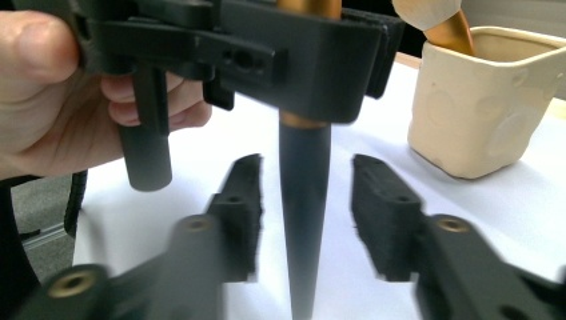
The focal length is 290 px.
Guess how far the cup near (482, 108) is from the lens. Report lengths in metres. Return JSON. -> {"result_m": 0.214}
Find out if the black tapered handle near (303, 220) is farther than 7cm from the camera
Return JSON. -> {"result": true}
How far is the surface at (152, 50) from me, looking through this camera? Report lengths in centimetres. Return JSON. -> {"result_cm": 7.5}
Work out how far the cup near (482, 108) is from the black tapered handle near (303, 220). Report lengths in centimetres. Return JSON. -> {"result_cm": 19.9}
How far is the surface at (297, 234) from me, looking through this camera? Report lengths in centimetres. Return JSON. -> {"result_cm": 8.8}
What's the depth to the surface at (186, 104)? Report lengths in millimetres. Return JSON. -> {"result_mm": 149}
